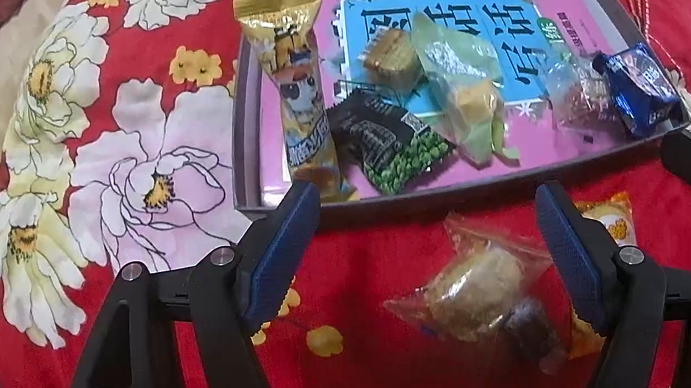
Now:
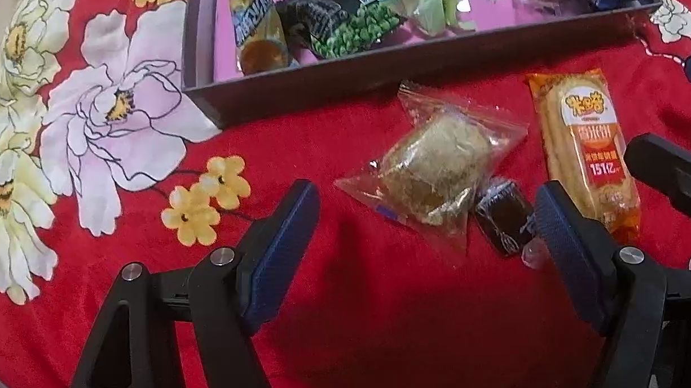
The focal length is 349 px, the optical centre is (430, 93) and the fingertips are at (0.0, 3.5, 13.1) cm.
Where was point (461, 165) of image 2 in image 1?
[499, 296]
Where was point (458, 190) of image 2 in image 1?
[493, 316]
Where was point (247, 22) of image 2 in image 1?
[304, 150]
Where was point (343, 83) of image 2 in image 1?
[393, 209]
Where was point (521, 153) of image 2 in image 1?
[550, 276]
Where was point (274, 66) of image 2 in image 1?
[328, 191]
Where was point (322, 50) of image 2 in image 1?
[376, 180]
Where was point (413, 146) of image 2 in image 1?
[458, 282]
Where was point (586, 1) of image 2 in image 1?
[622, 126]
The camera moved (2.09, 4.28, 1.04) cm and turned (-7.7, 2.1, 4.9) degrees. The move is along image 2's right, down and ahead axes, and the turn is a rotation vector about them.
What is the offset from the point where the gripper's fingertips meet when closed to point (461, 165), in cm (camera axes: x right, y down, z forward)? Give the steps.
In image 1: (499, 296)
Lens distortion: too large to triangulate
Estimated depth ≈ 14.4 cm
Right of the camera = (x − centre x) × depth ÷ focal length = (461 − 430) × 14.4 ÷ 349 = 1.3 cm
Down from the camera = (y − centre y) × depth ÷ focal length = (165 − 93) × 14.4 ÷ 349 = 3.0 cm
From the fingertips = (right, down, depth) − fingertips = (1.3, 3.0, 14.4) − (0.0, 3.5, 13.1) = (1.3, -0.5, 1.3) cm
Between the fingers? maybe
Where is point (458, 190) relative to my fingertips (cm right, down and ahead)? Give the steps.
In image 1: (493, 316)
Lens distortion: too large to triangulate
Estimated depth ≈ 14.3 cm
Right of the camera = (x − centre x) × depth ÷ focal length = (458 − 430) × 14.3 ÷ 349 = 1.1 cm
Down from the camera = (y − centre y) × depth ÷ focal length = (190 − 93) × 14.3 ÷ 349 = 4.0 cm
From the fingertips = (right, down, depth) − fingertips = (1.1, 4.0, 14.3) − (0.0, 3.5, 13.1) = (1.1, 0.5, 1.2) cm
Between the fingers? maybe
